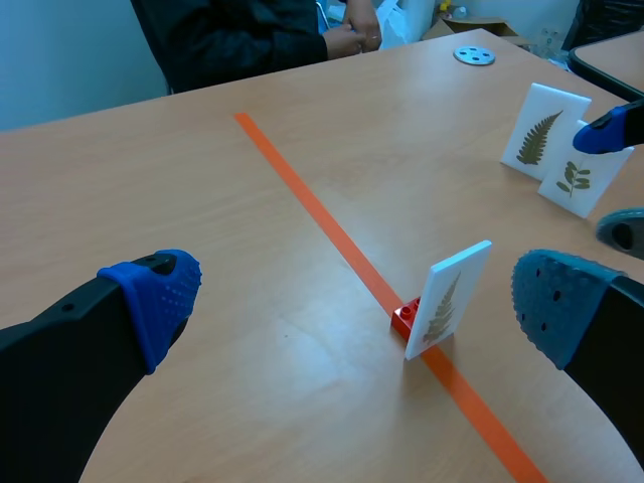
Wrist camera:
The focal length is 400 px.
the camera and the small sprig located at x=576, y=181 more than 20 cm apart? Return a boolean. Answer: true
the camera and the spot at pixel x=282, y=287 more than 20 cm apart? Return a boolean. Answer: true
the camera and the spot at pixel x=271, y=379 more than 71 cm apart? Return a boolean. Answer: false
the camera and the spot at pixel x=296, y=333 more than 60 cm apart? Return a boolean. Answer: false
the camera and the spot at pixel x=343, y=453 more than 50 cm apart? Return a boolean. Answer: false
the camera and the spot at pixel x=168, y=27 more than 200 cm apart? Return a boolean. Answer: false
